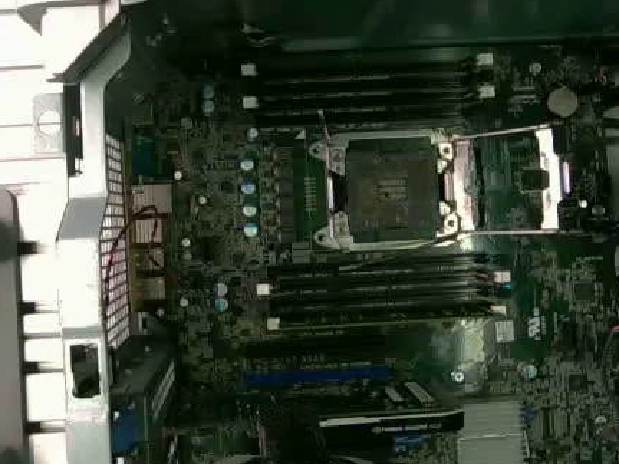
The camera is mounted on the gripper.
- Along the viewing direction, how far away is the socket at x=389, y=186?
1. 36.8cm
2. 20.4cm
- 1
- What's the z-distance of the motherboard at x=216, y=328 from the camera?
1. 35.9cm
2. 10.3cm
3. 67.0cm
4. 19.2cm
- 1
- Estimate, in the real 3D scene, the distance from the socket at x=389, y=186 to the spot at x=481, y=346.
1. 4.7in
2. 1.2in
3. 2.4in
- 1
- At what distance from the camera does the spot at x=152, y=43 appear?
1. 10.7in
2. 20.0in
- 1
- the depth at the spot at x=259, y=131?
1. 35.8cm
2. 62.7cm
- 1
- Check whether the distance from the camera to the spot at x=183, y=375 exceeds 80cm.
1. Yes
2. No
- 2
